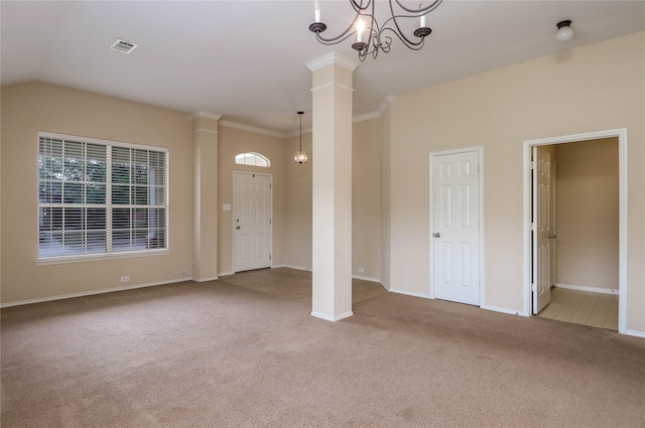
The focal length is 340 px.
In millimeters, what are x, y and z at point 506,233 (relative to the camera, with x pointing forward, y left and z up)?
(4215, -2309, -240)

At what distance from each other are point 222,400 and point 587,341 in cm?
344

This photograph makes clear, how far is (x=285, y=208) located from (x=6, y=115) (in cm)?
496

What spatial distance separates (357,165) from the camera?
6.40 meters

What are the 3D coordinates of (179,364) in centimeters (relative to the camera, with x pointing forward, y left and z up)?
(285, 121, -127)

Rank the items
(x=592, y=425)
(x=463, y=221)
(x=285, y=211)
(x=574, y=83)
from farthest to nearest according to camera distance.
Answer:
(x=285, y=211) > (x=463, y=221) > (x=574, y=83) > (x=592, y=425)

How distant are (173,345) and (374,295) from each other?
2.89 metres

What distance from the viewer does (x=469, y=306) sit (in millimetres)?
4480

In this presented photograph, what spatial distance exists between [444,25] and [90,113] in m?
5.07

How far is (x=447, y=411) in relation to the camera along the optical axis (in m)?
2.18

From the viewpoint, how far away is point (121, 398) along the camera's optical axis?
92.0 inches

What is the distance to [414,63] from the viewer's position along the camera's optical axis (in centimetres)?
407

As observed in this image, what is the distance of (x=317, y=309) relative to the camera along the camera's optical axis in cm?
405

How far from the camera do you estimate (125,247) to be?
217 inches

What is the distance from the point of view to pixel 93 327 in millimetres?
3691

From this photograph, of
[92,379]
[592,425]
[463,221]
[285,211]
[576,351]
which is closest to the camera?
[592,425]

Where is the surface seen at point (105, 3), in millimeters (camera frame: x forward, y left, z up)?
(2881, 1863, 1807)

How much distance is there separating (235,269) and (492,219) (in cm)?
490

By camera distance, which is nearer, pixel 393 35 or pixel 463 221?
pixel 393 35

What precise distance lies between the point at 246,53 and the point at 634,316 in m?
5.01

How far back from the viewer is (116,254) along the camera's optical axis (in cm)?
536

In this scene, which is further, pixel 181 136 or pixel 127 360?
pixel 181 136

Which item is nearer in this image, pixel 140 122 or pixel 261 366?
pixel 261 366
